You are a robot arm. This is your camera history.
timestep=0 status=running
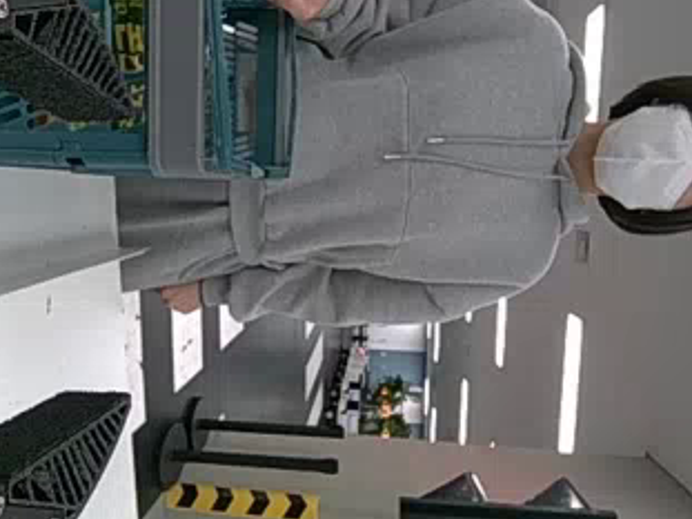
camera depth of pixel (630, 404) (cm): 319
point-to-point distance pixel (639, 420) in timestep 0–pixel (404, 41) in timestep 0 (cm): 322
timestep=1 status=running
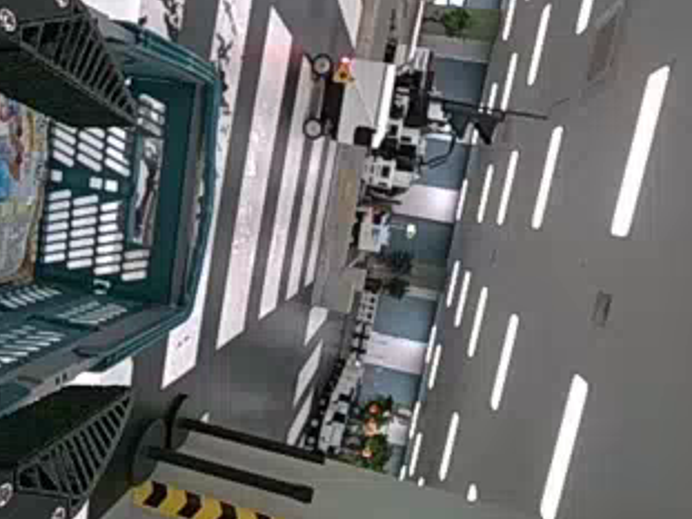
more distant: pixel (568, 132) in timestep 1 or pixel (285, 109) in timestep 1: pixel (568, 132) in timestep 1
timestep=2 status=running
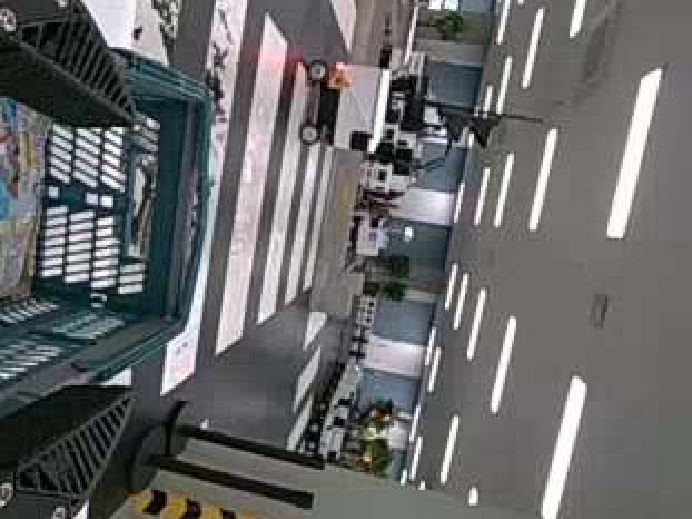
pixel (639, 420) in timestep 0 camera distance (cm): 307
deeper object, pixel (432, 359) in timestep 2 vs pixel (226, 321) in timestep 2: pixel (432, 359) in timestep 2
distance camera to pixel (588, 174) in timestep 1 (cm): 478
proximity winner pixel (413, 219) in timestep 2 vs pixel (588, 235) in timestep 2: pixel (588, 235) in timestep 2
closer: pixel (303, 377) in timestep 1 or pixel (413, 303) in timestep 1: pixel (303, 377) in timestep 1
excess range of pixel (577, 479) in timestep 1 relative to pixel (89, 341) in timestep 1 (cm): 337
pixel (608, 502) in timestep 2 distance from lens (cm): 321
